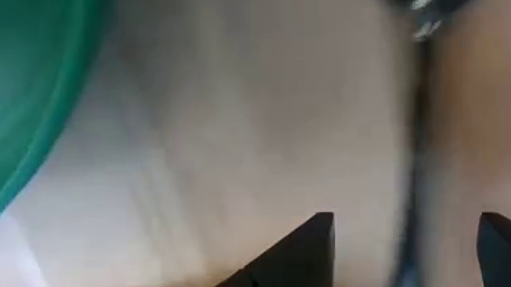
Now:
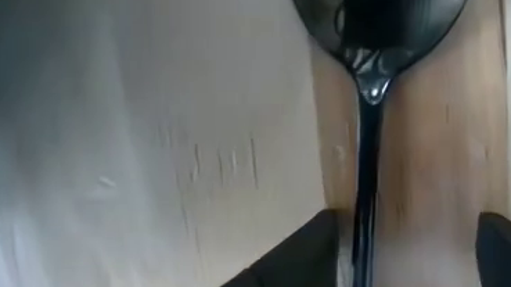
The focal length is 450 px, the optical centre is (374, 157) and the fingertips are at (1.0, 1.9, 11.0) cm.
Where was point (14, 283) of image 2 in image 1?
[156, 210]
